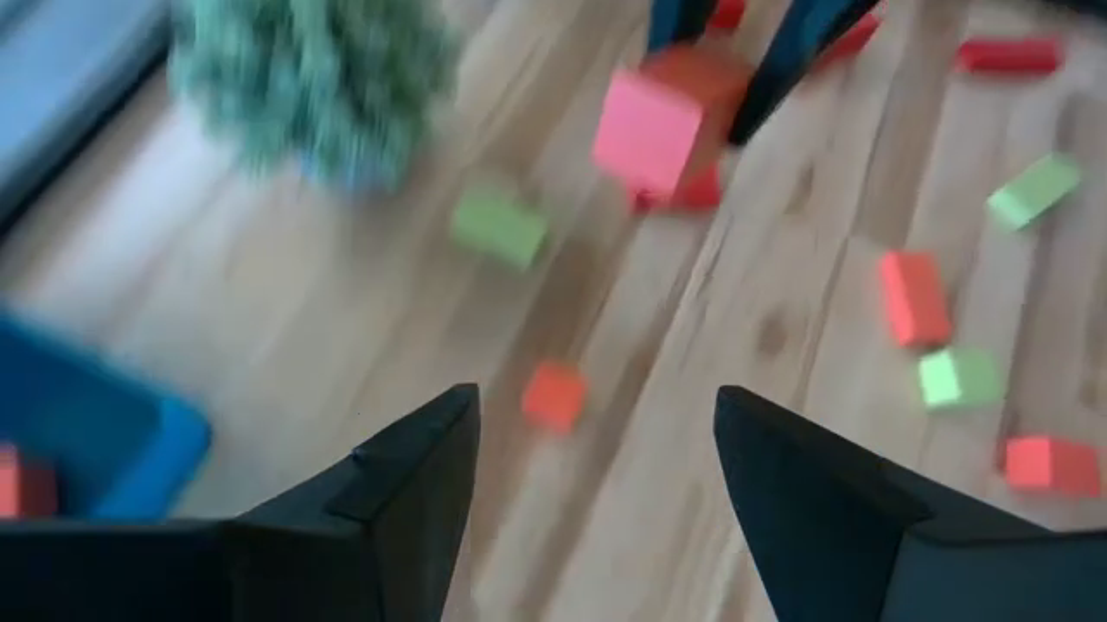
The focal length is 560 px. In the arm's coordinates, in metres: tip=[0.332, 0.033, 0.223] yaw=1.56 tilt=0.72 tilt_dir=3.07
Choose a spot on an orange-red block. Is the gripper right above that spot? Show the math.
Orange-red block: pixel (917, 310)
Going straight down, the gripper lands at: (555, 494)
Offset right in the image ≈ 0.240 m
Offset up in the image ≈ 0.115 m
Image right, in the arm's axes = (cos(yaw), sin(yaw)) = (cos(1.56), sin(1.56)) = (0.011, 1.000)
Image up, in the arm's axes = (-sin(yaw), cos(yaw)) = (-1.000, 0.011)
Move = offset right × image right + offset up × image up = 0.240 × (0.011, 1.000) + 0.115 × (-1.000, 0.011) = (-0.112, 0.241) m
Goal = tip + move = (0.332, 0.033) + (-0.112, 0.241) = (0.220, 0.274) m
Distance to move = √((-0.112)² + 0.241²) = 0.266 m
Lined up (within 0.02 m)? 0.266 ≥ 0.02, so no
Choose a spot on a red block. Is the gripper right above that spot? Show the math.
Red block: pixel (1050, 463)
Going straight down, the gripper lands at: (555, 494)
Offset right in the image ≈ 0.290 m
Offset up in the image ≈ 0.014 m
Image right, in the arm's axes = (cos(yaw), sin(yaw)) = (cos(1.56), sin(1.56)) = (0.011, 1.000)
Image up, in the arm's axes = (-sin(yaw), cos(yaw)) = (-1.000, 0.011)
Move = offset right × image right + offset up × image up = 0.290 × (0.011, 1.000) + 0.014 × (-1.000, 0.011) = (-0.011, 0.290) m
Goal = tip + move = (0.332, 0.033) + (-0.011, 0.290) = (0.321, 0.323) m
Distance to move = √((-0.011)² + 0.290²) = 0.290 m
Lined up (within 0.02 m)? 0.290 ≥ 0.02, so no
